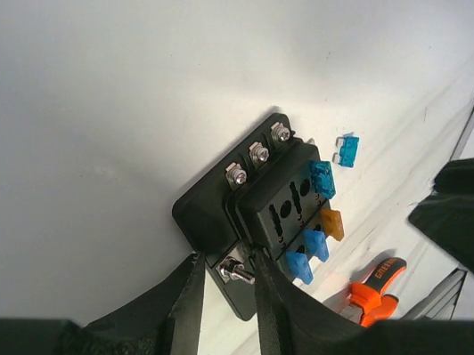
Q1. Do I correct left or right to get aligned with the blue fuse at [297, 262]? Tell me briefly.
A1. The blue fuse at [297, 262]? right.

Q2. Range to the blue fuse at [297, 262]? Tell me briefly.
A2. Its depth is about 15.7 cm.

